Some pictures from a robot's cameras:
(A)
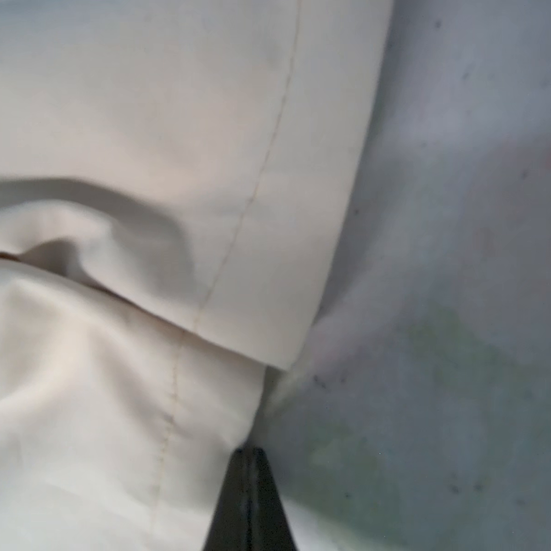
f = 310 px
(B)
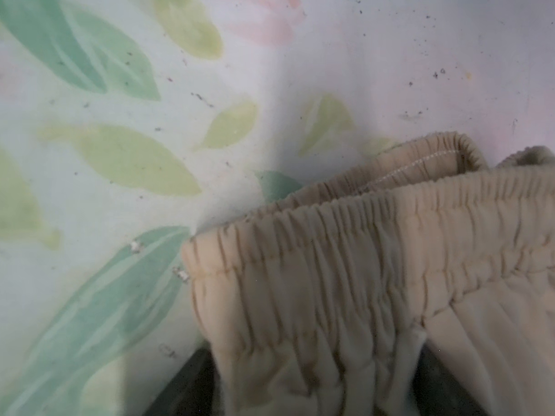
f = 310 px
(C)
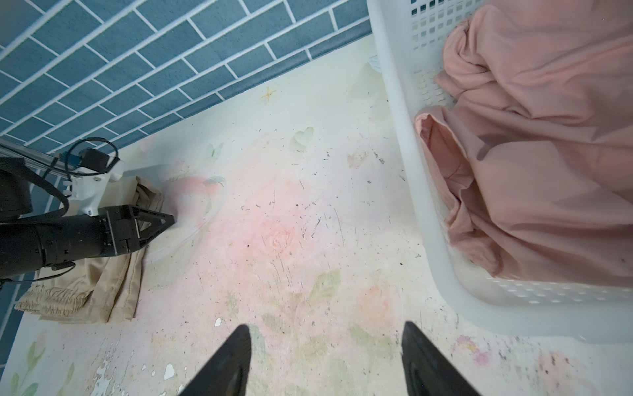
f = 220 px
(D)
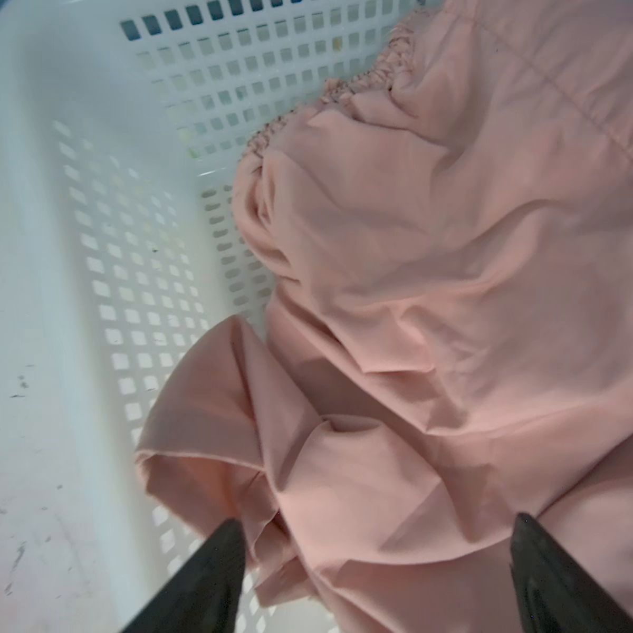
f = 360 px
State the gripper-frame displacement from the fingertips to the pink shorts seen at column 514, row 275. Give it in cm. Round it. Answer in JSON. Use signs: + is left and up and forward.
{"left_cm": -7, "up_cm": 3, "forward_cm": 10}
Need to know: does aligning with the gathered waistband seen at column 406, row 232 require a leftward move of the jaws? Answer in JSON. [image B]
{"estimate": false}
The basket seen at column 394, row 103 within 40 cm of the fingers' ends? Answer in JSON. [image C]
{"estimate": true}
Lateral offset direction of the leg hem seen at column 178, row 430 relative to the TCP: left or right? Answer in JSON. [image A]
{"estimate": "left"}
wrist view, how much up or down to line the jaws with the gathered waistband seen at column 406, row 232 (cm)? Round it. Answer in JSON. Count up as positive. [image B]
{"up_cm": 3}
